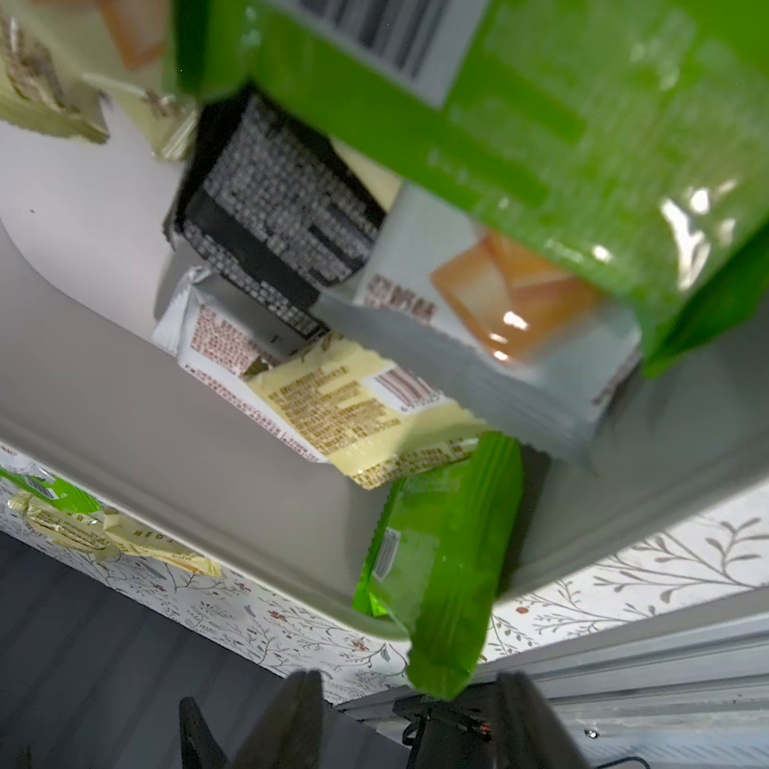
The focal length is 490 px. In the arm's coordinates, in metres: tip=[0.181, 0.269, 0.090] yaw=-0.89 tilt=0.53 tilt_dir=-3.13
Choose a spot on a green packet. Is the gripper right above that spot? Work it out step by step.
Green packet: pixel (430, 578)
Going straight down, the gripper lands at: (435, 631)
Gap right in the image ~ -0.005 m
Gap up in the image ~ 0.004 m
Image right, in the arm's axes = (cos(yaw), sin(yaw)) = (cos(-0.89), sin(-0.89)) = (0.629, -0.777)
Image up, in the arm's axes = (-sin(yaw), cos(yaw)) = (0.777, 0.629)
Move = gap right * image right + gap up * image up = -0.005 * (0.629, -0.777) + 0.004 * (0.777, 0.629) = (0.000, 0.006) m
Goal = tip + move = (0.181, 0.269) + (0.000, 0.006) = (0.181, 0.275) m
Distance to move = sqrt(0.000**2 + 0.006**2) = 0.006 m
Lined up (within 0.02 m)? 0.006 < 0.02, so yes
